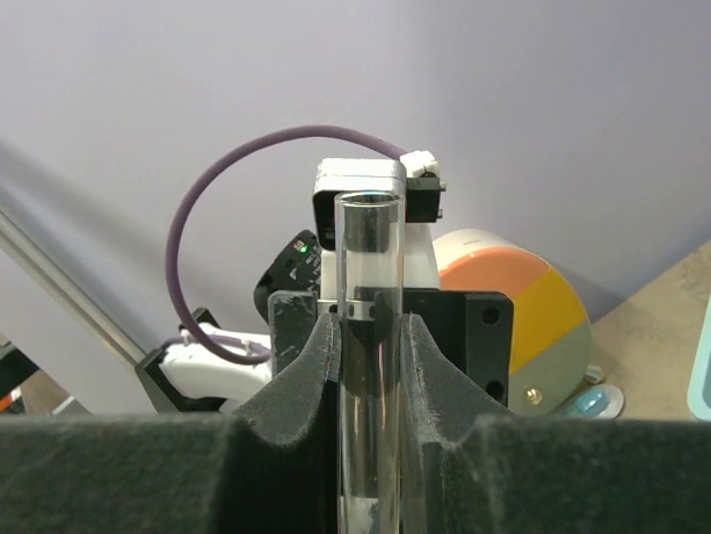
Q1. Guess how far the surface at (x=332, y=49) is from the lens. (Unit: cm)
A1. 67.3

Q2. please estimate depth for the surface at (x=62, y=175)
(Unit: cm)
A2. 71.9

Q3. Please determine whether the surface at (x=440, y=399) is closer to the camera than the surface at (x=110, y=216). Return a boolean.
A3. True

Q4. At what distance from the camera does the surface at (x=313, y=174) appear (cm)?
A4. 71.2

Q5. How much distance separates the camera from the surface at (x=14, y=136) (cm)?
A5. 70.4

Q6. Distance between the surface at (x=110, y=216) and the surface at (x=313, y=174) please
(Unit: cm)
A6. 29.7

